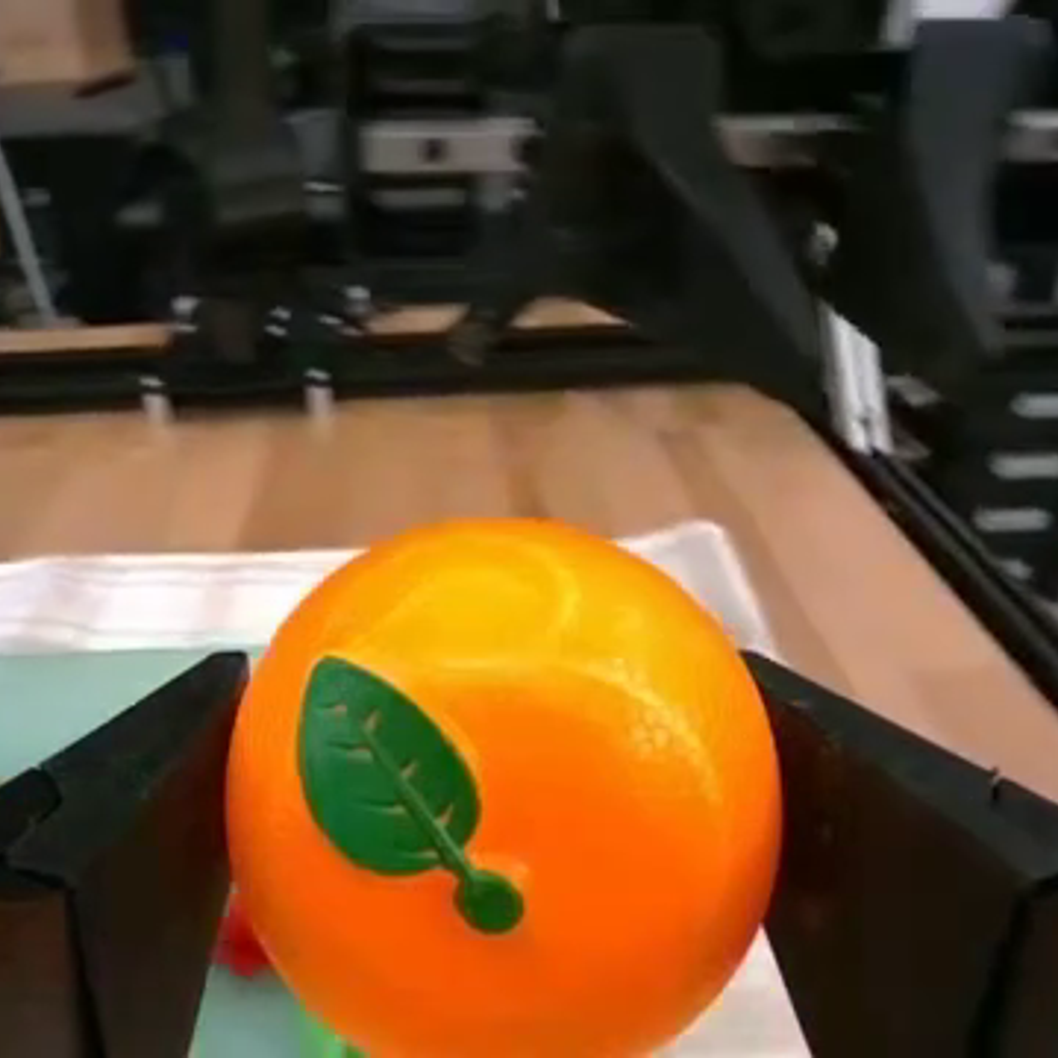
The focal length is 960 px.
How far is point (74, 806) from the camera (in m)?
0.070
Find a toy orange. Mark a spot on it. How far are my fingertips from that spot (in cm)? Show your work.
Where the fingertips would meet: at (490, 706), depth ~ 11.0 cm
Toy orange: at (501, 806), depth ~ 7.4 cm
Forward = object depth - fingertip depth = 7.4 - 11.0 = -3.6 cm
Right of the fingertips ~ -0.2 cm
Down from the fingertips ~ 0.2 cm
Straight-line distance = sqrt(forward**2 + right**2 + down**2) = sqrt((-3.6)**2 + (-0.2)**2 + 0.2**2) = 3.6 cm
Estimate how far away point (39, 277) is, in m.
0.927
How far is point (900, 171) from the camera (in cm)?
19.2
